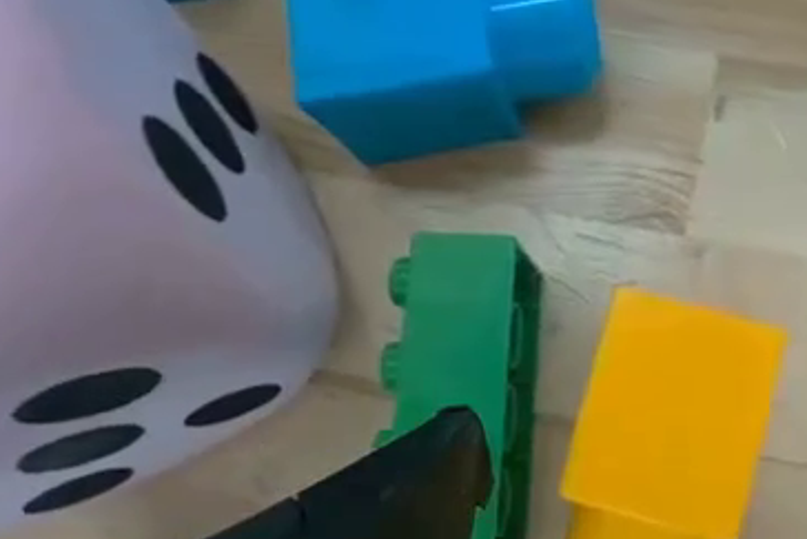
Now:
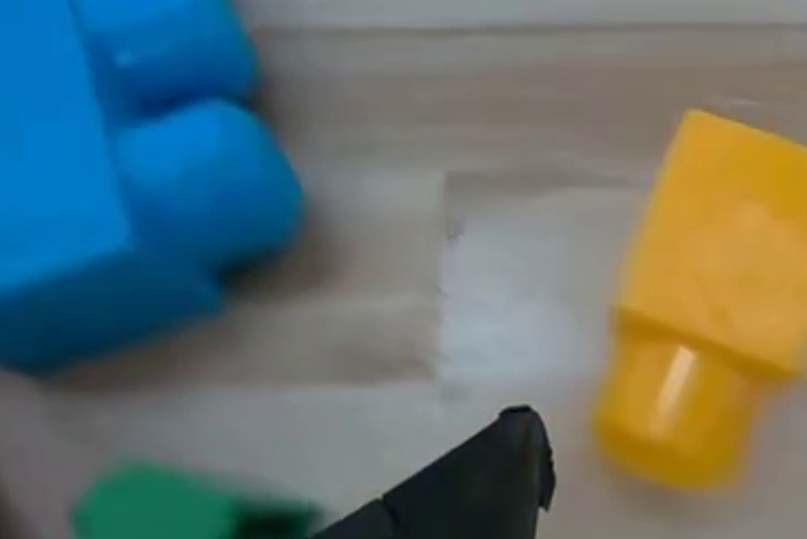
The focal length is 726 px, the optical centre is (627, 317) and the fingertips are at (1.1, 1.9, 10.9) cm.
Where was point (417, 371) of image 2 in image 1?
[671, 225]
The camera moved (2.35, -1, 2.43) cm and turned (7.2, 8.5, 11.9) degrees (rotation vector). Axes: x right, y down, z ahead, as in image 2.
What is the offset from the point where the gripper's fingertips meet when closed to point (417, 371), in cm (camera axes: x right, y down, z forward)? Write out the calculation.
Same point in image 1: (671, 225)
Lens distortion: small
Corrected for the turn = (671, 225) rotated by (-7.2, -8.5, -11.9) degrees = (553, 320)
Shift in x = 553 − 417 = 136 px
Pixels from centre = 553 − 627 = -74 px
Depth = (focal length × move right − pixels from centre × move ahead) / shift = (726 × 2.35 − (-74) × 2.43) / 136 = (1706.1 − (-179.82)) / 136 = 1885.92 / 136 = 13.9 cm
Right of the camera = (x − centre x) × depth / focal length = (417 − 627) × 13.9 / 726 = -4.0 cm
Down from the camera = (y − centre y) × depth / focal length = (371 − 317) × 13.9 / 726 = 1.0 cm
From the fingertips = (right, down, depth) − fingertips = (-4.0, 1.0, 13.9) − (1.1, 1.9, 10.9) = (-5.1, -0.9, 3.0) cm
Is that point where the fingertips would close? no
